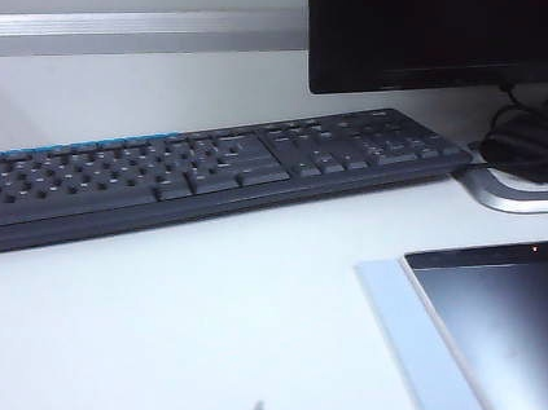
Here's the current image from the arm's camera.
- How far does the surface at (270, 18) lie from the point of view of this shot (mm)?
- Roughly 562mm from the viewpoint.
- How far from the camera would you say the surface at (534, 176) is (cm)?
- About 46.3cm from the camera.
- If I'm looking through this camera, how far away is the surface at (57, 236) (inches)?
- Estimated at 15.3in.
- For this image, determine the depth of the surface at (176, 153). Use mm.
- I'd say 472mm.
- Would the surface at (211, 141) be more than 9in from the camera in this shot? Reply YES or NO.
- YES
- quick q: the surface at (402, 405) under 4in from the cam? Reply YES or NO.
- NO
